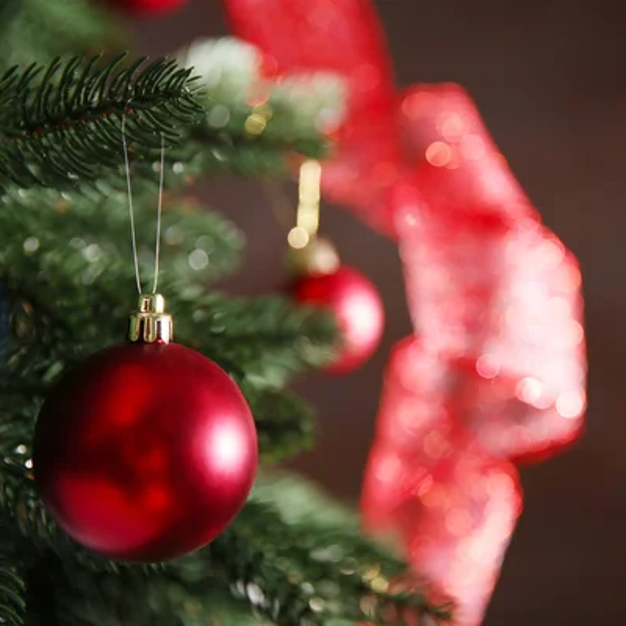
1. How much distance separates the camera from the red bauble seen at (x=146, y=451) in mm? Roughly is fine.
308
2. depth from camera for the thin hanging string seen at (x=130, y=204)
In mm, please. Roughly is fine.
324
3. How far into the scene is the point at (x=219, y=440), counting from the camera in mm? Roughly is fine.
316
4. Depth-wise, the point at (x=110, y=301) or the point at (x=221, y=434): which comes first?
point at (x=221, y=434)
